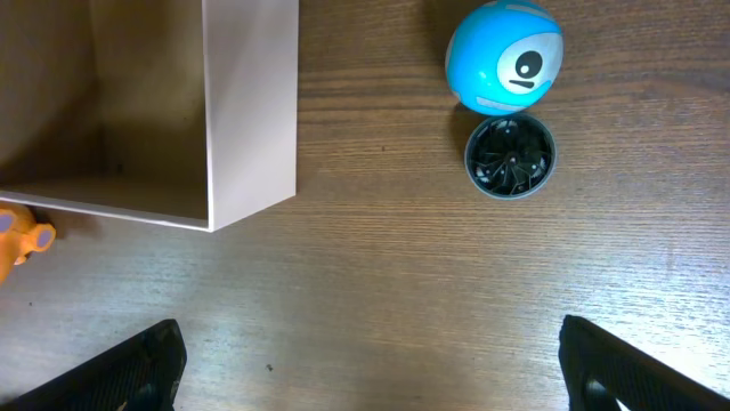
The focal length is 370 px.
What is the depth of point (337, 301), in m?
0.303
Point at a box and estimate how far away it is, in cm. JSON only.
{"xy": [148, 93], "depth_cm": 30.4}
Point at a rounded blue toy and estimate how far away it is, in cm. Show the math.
Position in the image: (505, 46)
Edges: (446, 57), (561, 57)
Apparent span = 561 - 446 = 115 px
True span: about 5.7 cm
Depth = focal length * true span / apparent span = 370 * 5.7 / 115 = 18.3 cm
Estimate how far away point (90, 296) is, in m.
0.375
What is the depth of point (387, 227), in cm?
27.8
